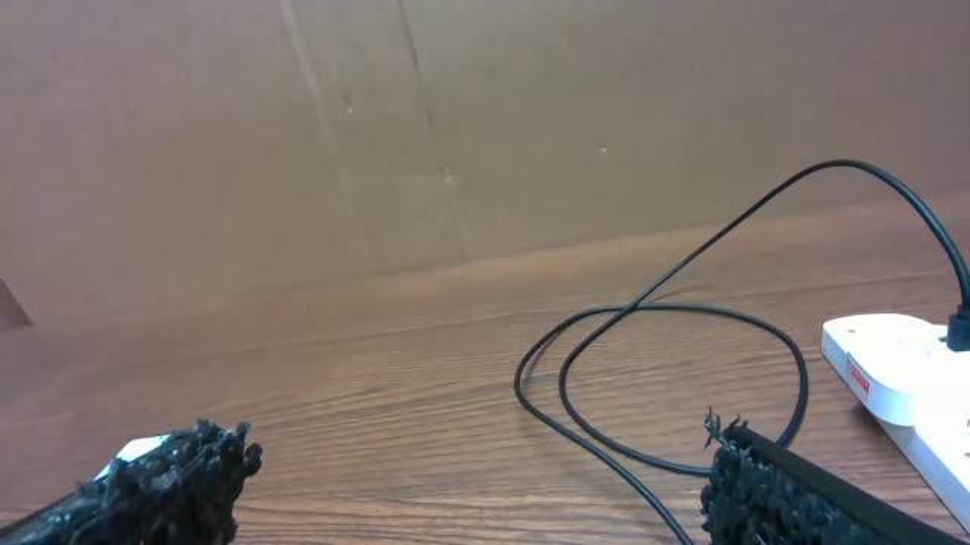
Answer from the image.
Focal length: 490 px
- approach-axis distance from the fingertips to the white adapter located at 904,373: 14.7 centimetres
- side shift to align with the white adapter located at 904,373: right: 22.8 centimetres
